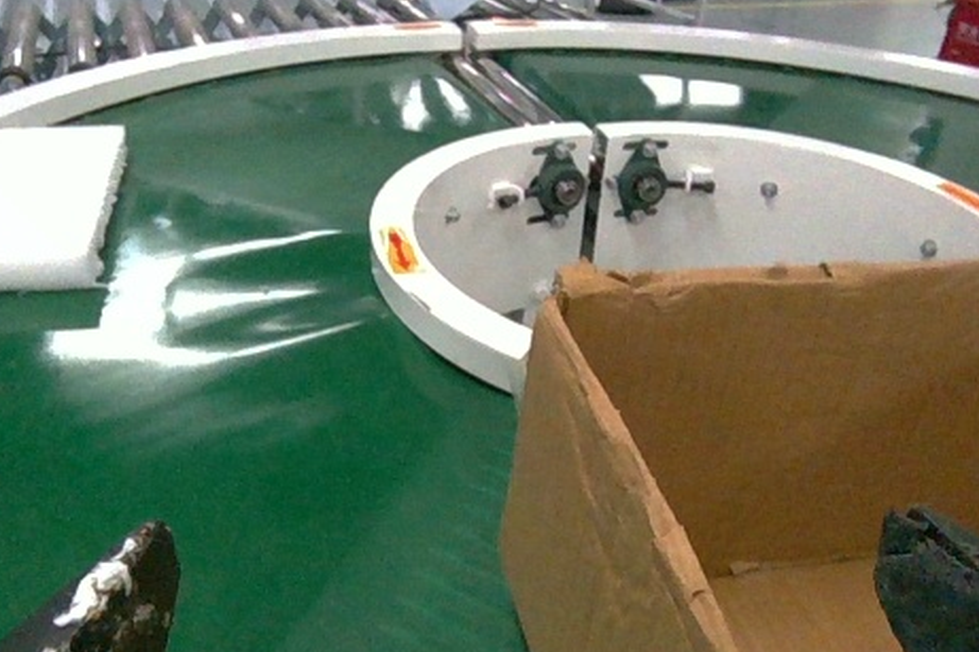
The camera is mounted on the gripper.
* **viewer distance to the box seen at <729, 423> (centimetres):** 42.7
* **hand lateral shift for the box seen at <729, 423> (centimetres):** right by 12.4
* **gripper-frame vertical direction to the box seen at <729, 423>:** down
